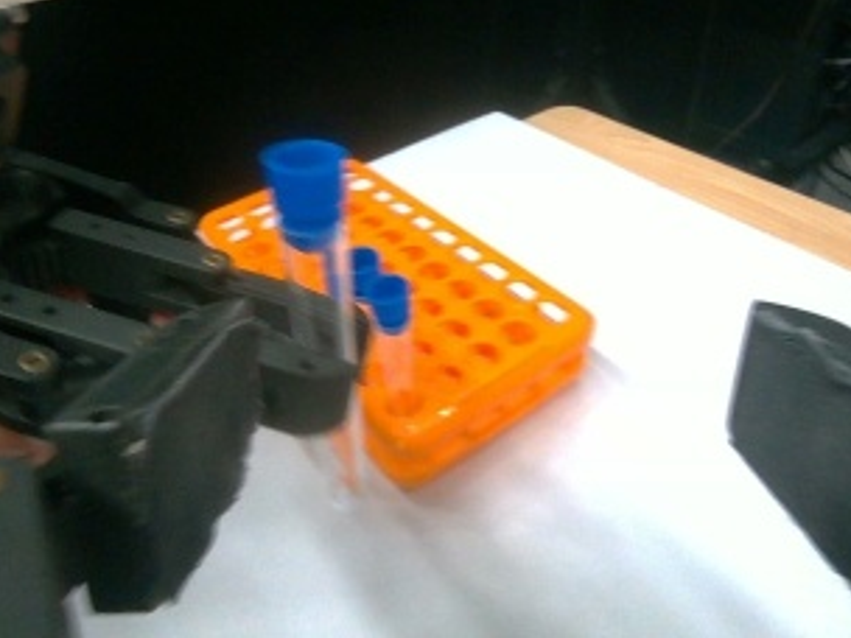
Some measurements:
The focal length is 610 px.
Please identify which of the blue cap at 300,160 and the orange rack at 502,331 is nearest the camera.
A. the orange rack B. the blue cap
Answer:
B
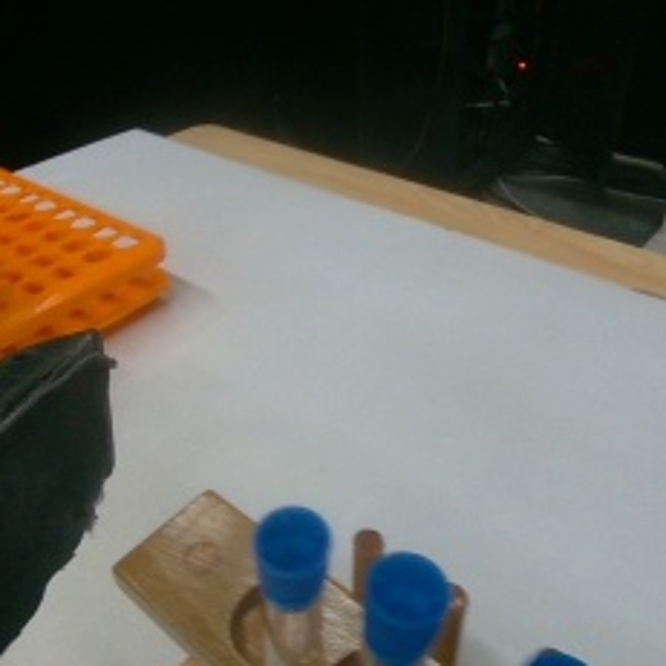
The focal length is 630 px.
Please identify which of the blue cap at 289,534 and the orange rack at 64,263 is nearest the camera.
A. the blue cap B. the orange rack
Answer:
A
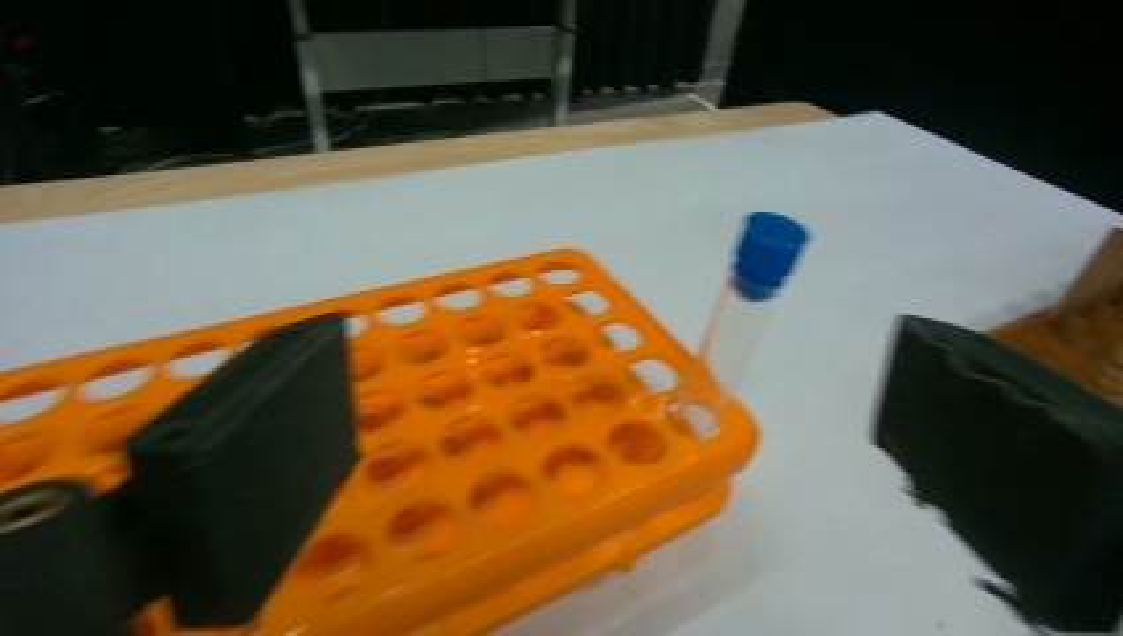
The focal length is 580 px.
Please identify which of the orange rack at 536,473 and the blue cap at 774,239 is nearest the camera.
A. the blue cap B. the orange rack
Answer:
A
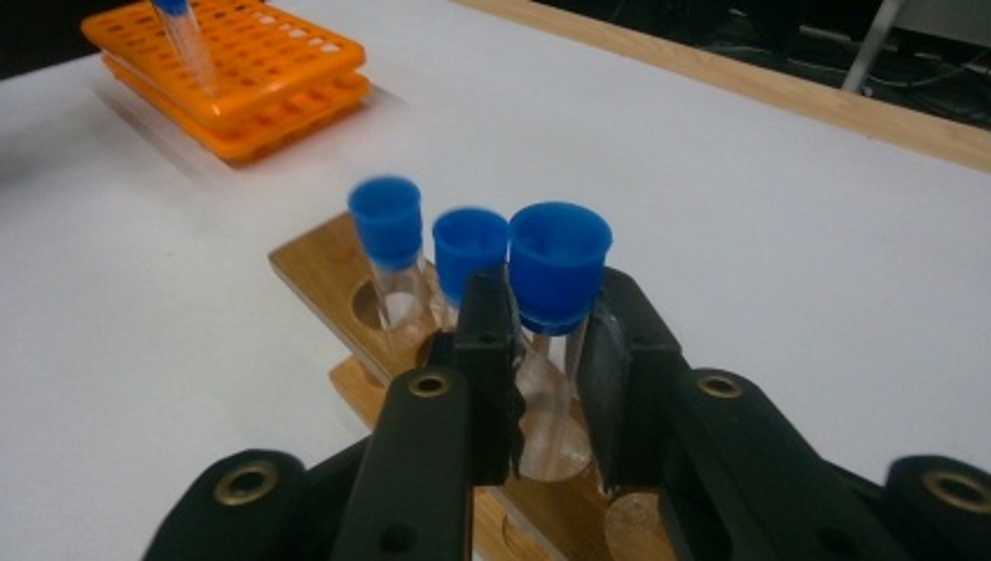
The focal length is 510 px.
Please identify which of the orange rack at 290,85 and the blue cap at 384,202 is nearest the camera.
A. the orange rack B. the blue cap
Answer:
B
